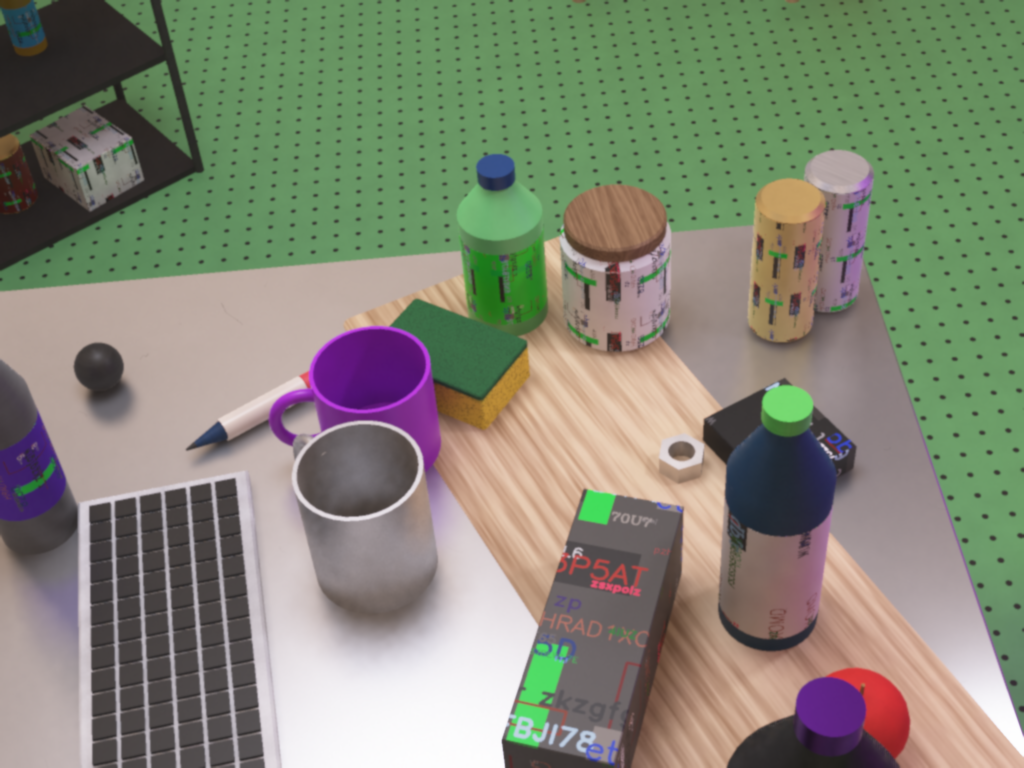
Give me the direct distance from the box at [598, 637] to the marker at [248, 414]. I need it in cm.
Answer: 38 cm
Give me the direct distance from the bottle at [776, 527] to the spot at pixel [698, 4]. I need it in cm.
Answer: 195 cm
Give me the direct distance from the spot at pixel [862, 197] to the spot at pixel [486, 305]. I need it in cm.
Answer: 31 cm
Give me the direct distance from the spot at pixel [630, 177] to the spot at pixel [317, 35]. I need it in cm.
Answer: 70 cm
Give me the direct distance from the spot at pixel [577, 301] to the spot at pixel [294, 366]. I need it in cm.
Answer: 24 cm
